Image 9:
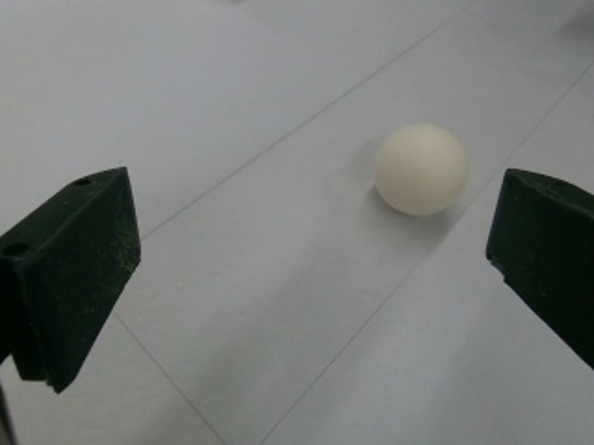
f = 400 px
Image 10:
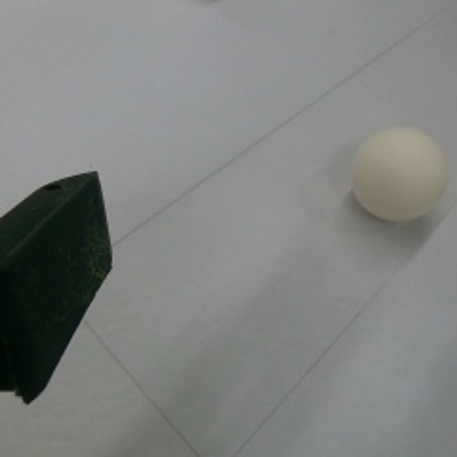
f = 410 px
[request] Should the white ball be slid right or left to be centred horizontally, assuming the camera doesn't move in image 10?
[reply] Left
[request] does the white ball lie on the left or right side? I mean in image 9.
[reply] Right
